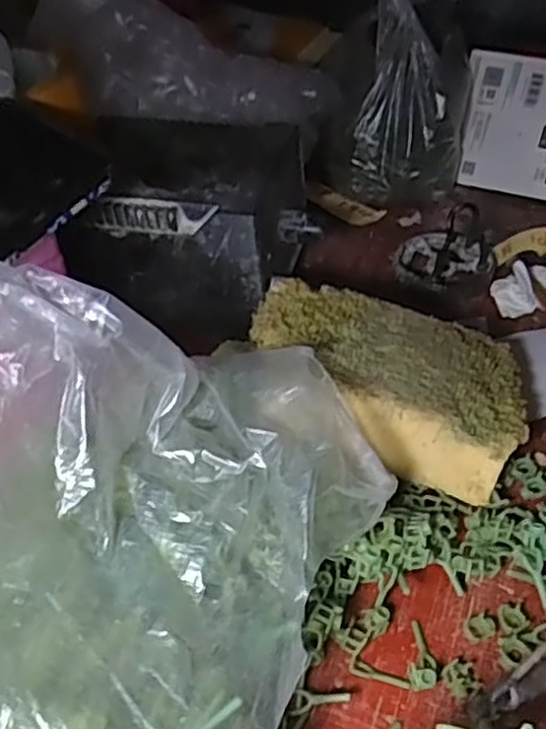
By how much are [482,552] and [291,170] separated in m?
0.26

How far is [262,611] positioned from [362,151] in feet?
1.32

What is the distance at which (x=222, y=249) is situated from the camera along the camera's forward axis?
0.41 m

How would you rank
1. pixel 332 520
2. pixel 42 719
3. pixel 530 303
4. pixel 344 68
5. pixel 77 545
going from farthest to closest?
pixel 344 68, pixel 530 303, pixel 332 520, pixel 77 545, pixel 42 719

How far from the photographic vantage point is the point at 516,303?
0.48m

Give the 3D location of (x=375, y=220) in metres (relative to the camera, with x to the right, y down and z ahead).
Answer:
(0.081, -0.109, 0.564)

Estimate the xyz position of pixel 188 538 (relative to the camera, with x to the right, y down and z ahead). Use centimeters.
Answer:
(-3.0, 6.3, 25.9)

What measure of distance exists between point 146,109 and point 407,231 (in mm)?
207

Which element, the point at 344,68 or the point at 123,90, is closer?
the point at 123,90

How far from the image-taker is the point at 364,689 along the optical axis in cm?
28.9

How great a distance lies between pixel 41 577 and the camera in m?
0.22

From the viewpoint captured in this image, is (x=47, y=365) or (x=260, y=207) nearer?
(x=47, y=365)

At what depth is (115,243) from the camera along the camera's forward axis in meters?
0.42

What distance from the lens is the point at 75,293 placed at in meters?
0.26

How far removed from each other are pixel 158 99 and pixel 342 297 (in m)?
0.20

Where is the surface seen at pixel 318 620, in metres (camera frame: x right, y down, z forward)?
(0.019, 0.106, 0.285)

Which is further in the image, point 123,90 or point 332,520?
point 123,90

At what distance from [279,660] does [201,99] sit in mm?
392

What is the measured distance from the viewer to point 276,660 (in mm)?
237

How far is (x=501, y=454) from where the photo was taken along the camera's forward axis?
337mm

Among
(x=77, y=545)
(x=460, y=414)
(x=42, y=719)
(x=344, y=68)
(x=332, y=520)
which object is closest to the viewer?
(x=42, y=719)

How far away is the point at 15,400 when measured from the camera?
0.790ft

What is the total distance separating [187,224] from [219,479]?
0.18 metres
